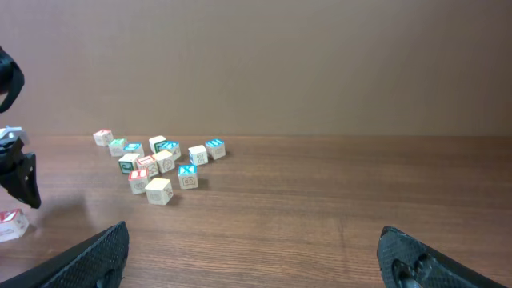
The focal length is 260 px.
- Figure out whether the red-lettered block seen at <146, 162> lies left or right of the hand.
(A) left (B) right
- (A) left
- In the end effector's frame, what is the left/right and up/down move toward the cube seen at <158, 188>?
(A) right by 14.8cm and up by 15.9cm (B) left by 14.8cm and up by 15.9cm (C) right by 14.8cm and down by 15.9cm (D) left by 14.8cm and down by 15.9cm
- (D) left by 14.8cm and down by 15.9cm
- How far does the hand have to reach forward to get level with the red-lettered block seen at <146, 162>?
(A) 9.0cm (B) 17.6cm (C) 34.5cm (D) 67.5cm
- (C) 34.5cm
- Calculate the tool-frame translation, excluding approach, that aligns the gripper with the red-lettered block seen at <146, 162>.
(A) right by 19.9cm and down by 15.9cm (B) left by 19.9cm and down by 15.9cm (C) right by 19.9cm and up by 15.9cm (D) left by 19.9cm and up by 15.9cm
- (B) left by 19.9cm and down by 15.9cm
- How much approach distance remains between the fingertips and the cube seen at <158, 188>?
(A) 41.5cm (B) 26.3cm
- (B) 26.3cm
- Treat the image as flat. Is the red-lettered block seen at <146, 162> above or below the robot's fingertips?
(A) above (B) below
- (A) above
